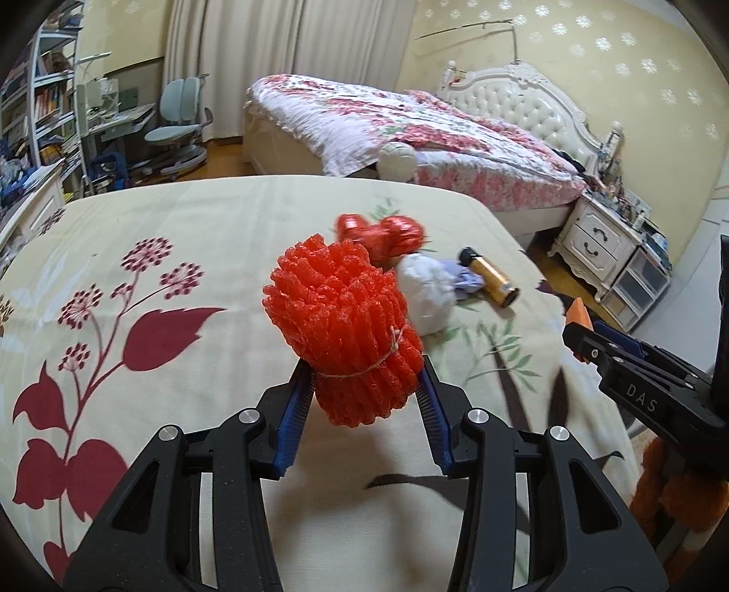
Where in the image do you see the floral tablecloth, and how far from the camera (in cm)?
(181, 364), 14.5 cm

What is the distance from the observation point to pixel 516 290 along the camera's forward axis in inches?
8.87

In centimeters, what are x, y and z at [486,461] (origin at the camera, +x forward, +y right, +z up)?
(5.6, 3.0, -4.1)

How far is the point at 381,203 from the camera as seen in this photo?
13.23 inches

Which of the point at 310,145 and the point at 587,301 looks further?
the point at 587,301

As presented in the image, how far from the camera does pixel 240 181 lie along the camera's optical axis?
330mm

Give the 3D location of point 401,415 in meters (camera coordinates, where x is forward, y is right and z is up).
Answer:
(0.153, 0.021, -0.071)

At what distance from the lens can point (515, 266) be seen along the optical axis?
11.76 inches

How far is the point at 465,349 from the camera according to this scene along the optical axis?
0.20m

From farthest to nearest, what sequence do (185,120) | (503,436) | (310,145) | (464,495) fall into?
(185,120) → (310,145) → (464,495) → (503,436)

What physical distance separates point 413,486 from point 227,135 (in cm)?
298.8

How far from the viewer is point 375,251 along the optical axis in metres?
0.21

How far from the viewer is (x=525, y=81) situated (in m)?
1.60

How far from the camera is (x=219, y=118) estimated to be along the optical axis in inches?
79.28

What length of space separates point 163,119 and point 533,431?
2753 mm

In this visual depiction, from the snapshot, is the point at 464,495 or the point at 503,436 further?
the point at 464,495

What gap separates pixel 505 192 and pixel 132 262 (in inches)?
43.58

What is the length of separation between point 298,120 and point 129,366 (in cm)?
95.2
